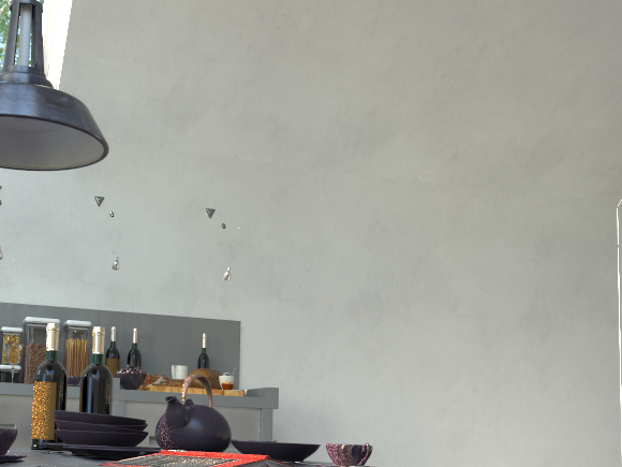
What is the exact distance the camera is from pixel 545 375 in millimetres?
5691

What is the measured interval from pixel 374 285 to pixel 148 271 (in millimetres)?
1301

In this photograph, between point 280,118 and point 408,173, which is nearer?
point 280,118

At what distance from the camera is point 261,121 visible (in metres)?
5.08

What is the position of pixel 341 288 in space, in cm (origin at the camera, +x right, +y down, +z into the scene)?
(16, 30, 527)

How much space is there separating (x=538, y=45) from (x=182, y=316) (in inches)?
92.3

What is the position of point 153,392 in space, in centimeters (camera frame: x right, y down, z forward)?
(-71, 71, 415)

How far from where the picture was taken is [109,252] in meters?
4.78

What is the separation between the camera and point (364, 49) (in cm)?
500

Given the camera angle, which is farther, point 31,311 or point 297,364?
point 297,364

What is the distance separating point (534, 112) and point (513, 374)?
4.83 feet

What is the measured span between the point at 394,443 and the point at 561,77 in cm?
217

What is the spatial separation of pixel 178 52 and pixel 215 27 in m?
0.21

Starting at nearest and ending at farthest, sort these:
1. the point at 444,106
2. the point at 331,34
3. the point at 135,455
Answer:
the point at 135,455
the point at 331,34
the point at 444,106

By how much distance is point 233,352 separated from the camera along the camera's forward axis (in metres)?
4.93

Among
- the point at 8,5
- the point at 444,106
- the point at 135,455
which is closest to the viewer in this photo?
the point at 135,455

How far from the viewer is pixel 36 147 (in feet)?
7.81

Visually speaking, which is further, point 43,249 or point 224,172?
point 224,172

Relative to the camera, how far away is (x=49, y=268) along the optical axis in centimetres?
463

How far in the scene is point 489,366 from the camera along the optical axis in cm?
555

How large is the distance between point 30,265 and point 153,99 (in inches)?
41.8

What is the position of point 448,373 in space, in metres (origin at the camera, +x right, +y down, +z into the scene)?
(0.76, 0.79, 5.44)

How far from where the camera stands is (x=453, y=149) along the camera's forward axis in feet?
18.1
